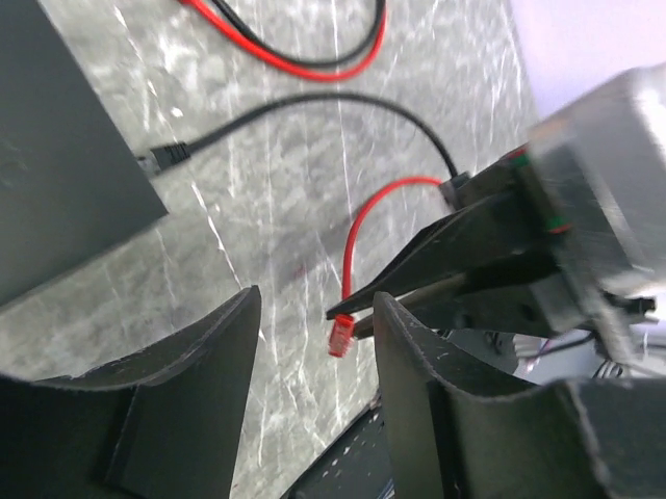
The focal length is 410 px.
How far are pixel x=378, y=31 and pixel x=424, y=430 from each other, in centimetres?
approximately 38.5 centimetres
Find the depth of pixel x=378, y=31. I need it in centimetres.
approximately 37.3 centimetres
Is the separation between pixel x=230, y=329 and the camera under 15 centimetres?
yes
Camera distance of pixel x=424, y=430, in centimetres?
approximately 6.7 centimetres
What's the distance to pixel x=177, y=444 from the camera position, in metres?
approximately 0.074 metres
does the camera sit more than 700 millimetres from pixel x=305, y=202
no
